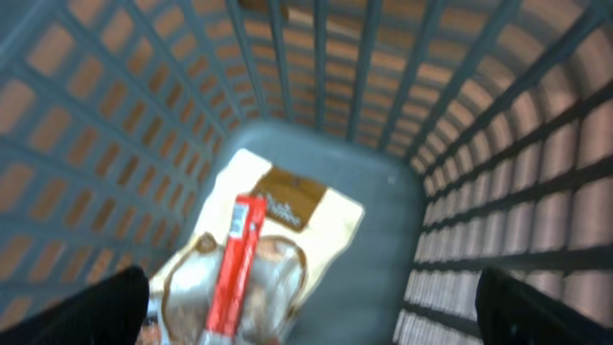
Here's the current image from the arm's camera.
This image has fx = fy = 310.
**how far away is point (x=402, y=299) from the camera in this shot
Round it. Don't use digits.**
Eleven inches

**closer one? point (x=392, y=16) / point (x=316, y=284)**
Point (x=392, y=16)

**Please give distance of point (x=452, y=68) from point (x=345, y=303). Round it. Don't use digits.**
Nine inches

